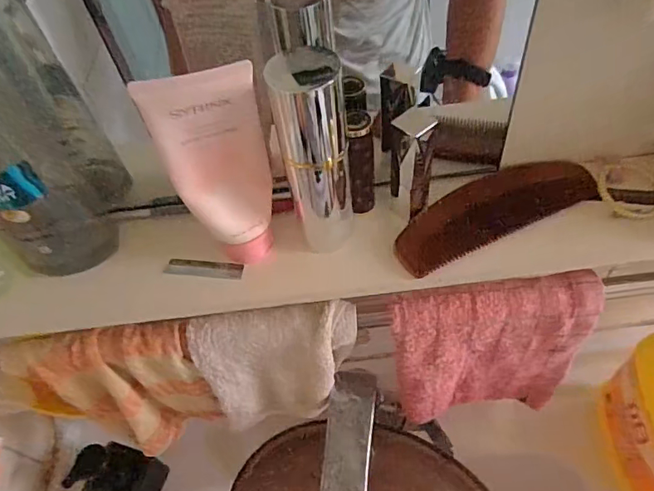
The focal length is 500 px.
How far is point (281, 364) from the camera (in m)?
0.425
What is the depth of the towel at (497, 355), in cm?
47.1
